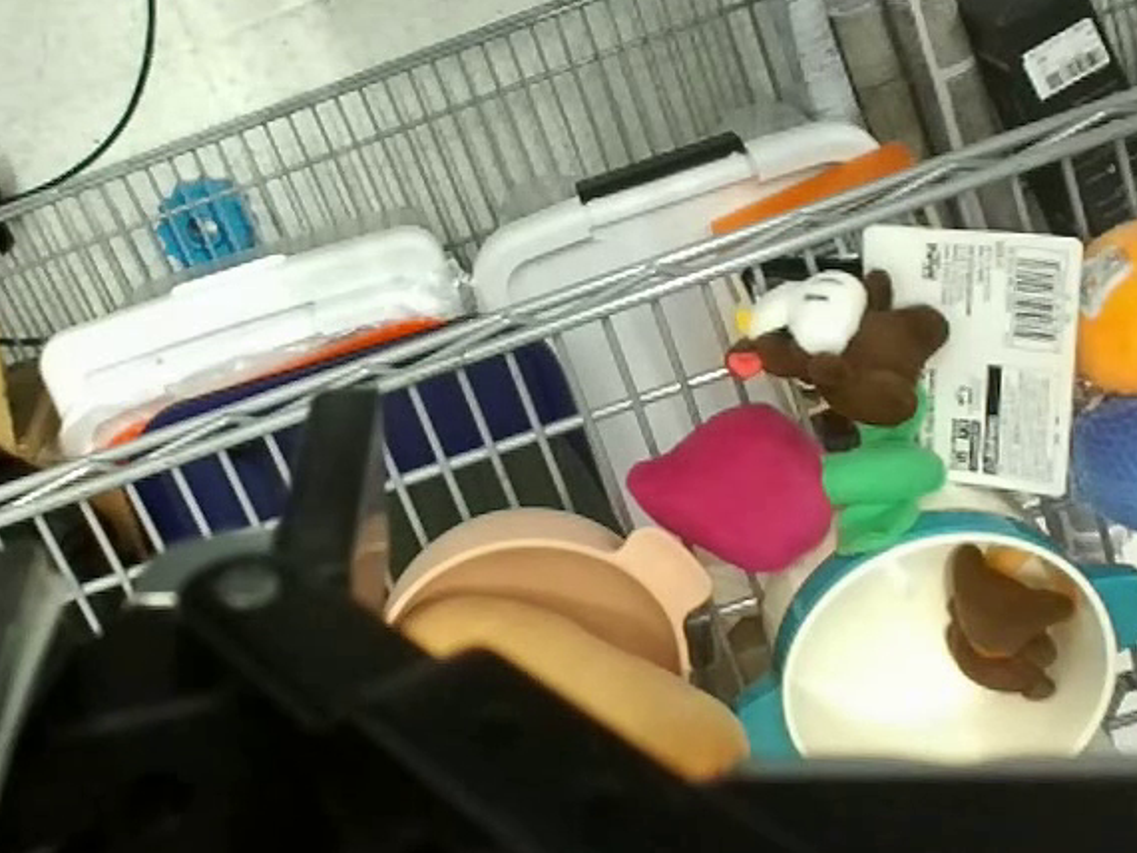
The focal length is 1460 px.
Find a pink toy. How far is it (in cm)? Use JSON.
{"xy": [727, 491], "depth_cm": 54.6}
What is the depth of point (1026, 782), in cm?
9.5
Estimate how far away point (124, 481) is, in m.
0.59
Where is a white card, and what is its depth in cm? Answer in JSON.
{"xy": [992, 276], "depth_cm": 52.9}
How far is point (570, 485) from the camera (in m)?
0.96
